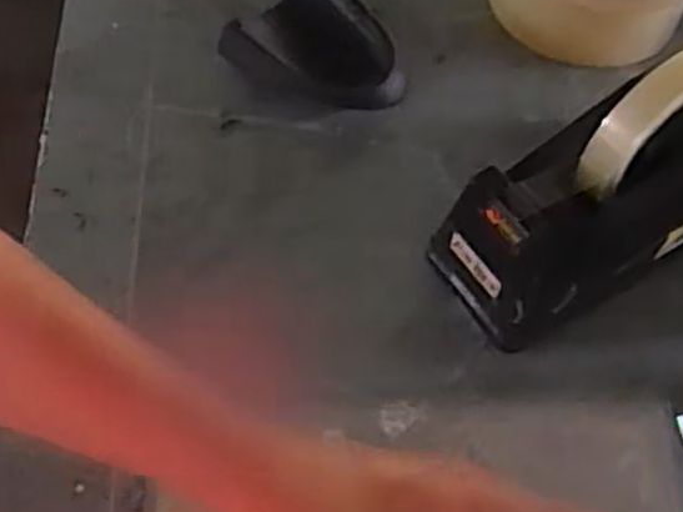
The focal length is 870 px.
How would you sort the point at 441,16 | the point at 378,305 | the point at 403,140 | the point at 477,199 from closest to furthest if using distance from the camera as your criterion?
the point at 477,199, the point at 378,305, the point at 403,140, the point at 441,16

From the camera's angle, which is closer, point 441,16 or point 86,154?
point 86,154

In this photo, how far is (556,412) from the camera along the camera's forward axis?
45.7 cm

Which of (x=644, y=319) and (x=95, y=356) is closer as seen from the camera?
(x=95, y=356)

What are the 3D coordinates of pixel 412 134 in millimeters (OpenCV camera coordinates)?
(44, -76, 546)

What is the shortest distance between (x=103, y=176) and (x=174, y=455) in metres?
0.294

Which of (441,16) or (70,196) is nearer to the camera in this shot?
(70,196)

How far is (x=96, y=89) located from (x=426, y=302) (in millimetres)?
252

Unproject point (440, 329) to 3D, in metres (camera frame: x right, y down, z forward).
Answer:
(0.053, 0.040, 0.482)

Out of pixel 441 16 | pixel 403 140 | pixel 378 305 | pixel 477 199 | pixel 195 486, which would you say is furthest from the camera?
pixel 441 16

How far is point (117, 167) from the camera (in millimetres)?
527

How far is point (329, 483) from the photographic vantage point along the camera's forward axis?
10.39 inches

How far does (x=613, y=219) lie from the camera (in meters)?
0.460

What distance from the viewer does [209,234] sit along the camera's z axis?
51.1 cm

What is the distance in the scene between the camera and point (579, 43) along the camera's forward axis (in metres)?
0.592

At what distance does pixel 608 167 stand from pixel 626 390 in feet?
0.388

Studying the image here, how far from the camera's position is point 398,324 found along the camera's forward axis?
1.591 feet

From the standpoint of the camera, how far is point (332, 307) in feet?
1.608

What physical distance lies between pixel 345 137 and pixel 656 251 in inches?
7.64

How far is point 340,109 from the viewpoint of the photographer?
55.3cm

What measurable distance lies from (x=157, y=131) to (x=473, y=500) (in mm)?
352

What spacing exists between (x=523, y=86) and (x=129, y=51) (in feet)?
0.870

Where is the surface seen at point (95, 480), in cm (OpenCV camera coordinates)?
(-12.1, 11.0, 42.8)
